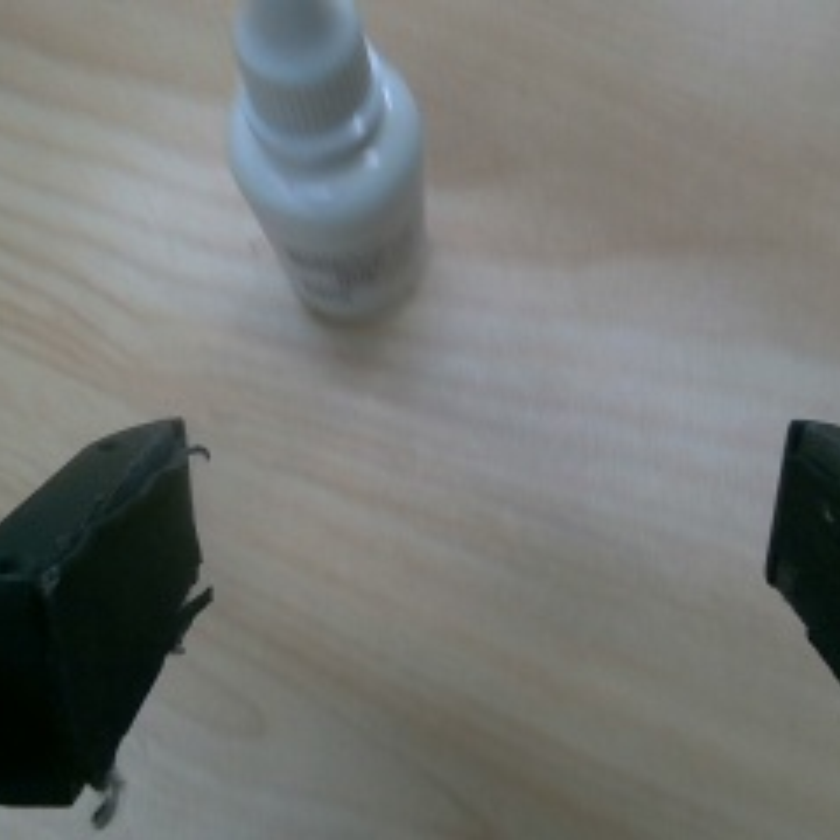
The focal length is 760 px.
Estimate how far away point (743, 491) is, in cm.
15.5
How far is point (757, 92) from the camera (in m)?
0.170
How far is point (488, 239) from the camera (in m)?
0.165
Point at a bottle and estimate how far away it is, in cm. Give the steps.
Pixel: (327, 166)
Edges: (232, 161), (421, 161)
Apparent size = 421 - 232 = 189 px
Real size ≈ 2.9 cm
Distance = focal length × real size / apparent size = 760 × 2.9 / 189 = 11.7 cm
